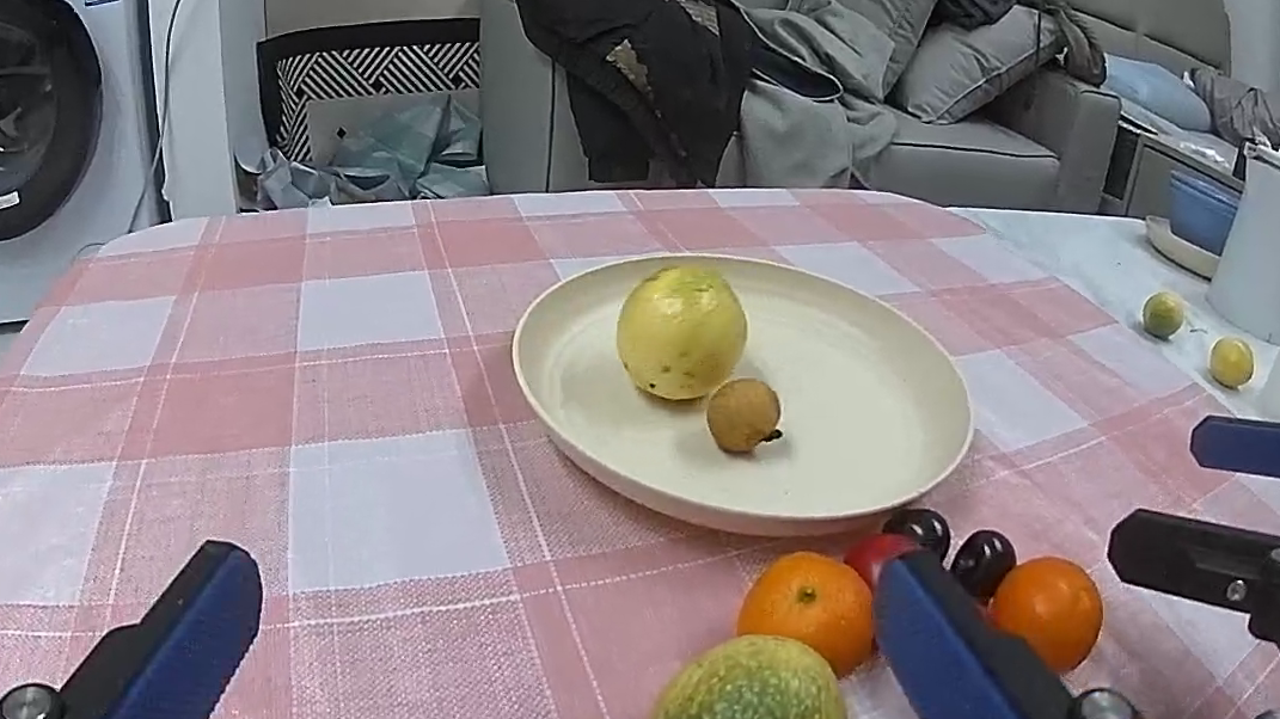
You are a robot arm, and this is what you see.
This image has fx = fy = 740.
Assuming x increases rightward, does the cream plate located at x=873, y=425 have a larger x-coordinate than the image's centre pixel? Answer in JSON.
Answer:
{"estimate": "yes"}
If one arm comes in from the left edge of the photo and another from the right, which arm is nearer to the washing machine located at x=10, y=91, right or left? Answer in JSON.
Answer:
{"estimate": "left"}
